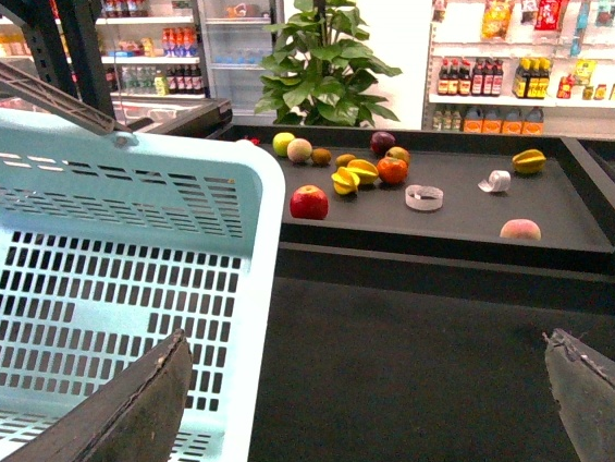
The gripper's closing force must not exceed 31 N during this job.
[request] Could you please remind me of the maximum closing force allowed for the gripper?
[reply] The maximum closing force allowed is 31 N.
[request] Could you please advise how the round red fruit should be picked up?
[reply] Please grip it gently around its sides with light, even pressure so that it doesn't bruise or roll away.
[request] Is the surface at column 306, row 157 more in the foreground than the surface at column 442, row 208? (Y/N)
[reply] N
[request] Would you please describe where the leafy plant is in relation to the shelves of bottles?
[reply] The leafy plant is between the bottle shelves on the left and those on the right.
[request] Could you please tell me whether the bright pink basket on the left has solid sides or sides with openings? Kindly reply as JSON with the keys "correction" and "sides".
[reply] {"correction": "The basket is pale blue-green, not bright pink.", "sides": "with openings"}
